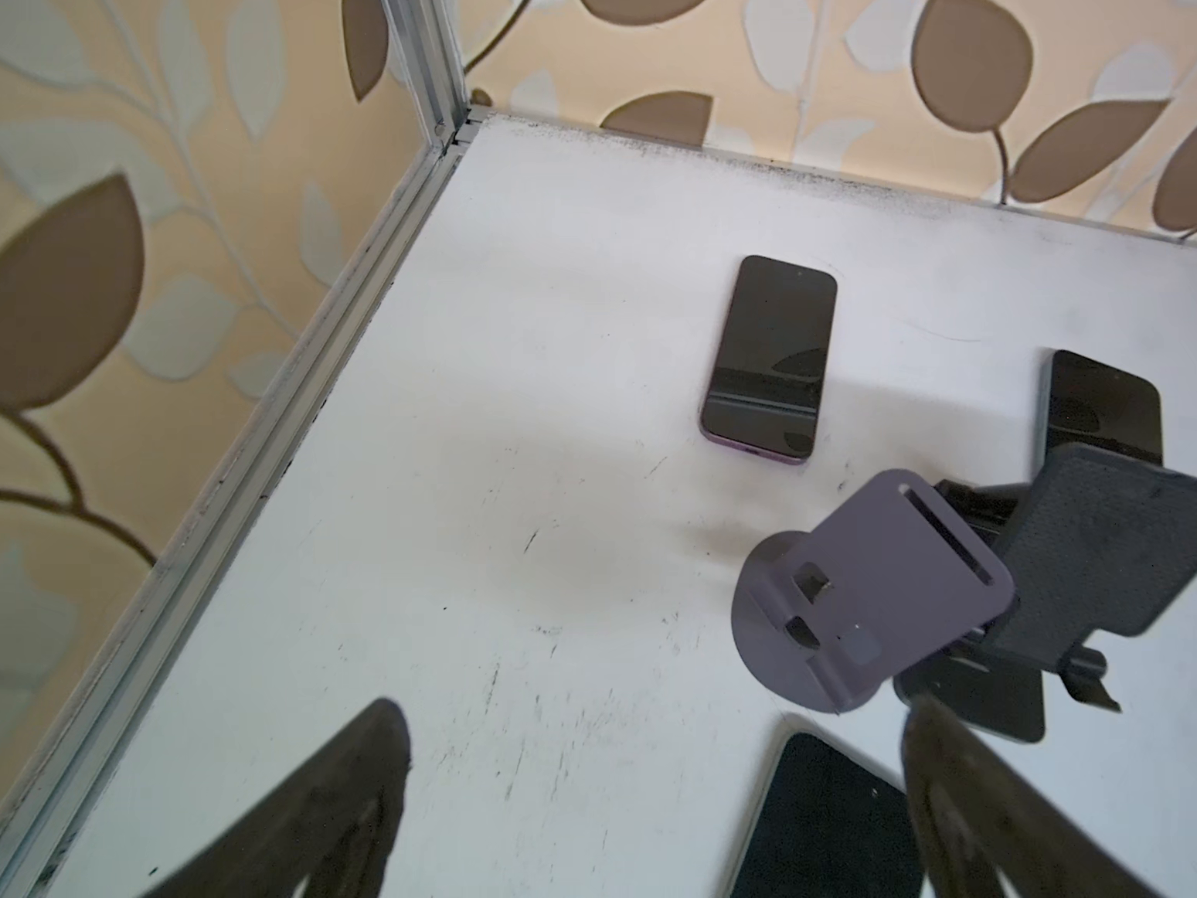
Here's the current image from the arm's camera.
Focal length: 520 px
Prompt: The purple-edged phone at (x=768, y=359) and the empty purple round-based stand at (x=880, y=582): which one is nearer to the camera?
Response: The empty purple round-based stand

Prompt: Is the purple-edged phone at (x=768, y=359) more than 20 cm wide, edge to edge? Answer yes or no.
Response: No

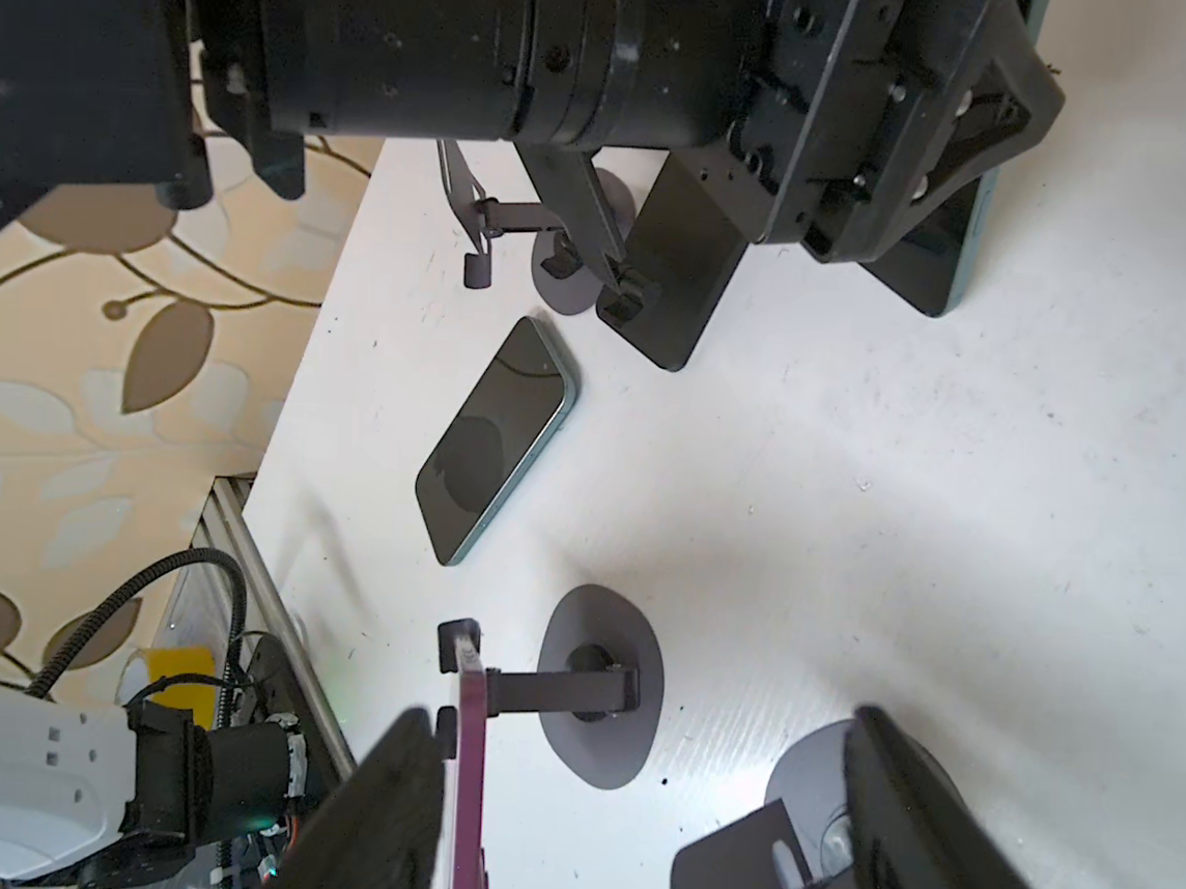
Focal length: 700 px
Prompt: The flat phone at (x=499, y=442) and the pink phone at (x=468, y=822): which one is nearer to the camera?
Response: The pink phone

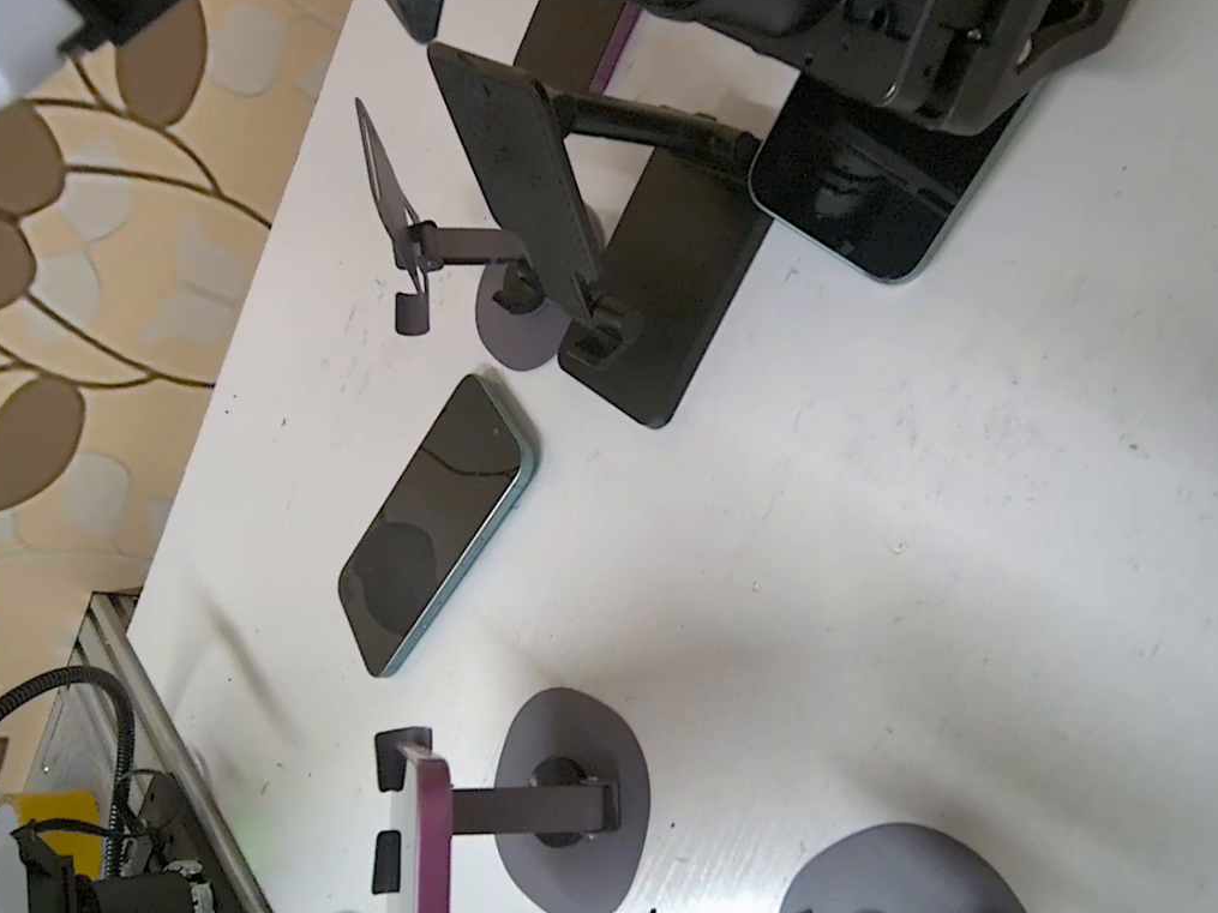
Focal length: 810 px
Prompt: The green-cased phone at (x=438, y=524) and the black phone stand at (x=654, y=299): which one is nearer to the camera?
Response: The black phone stand

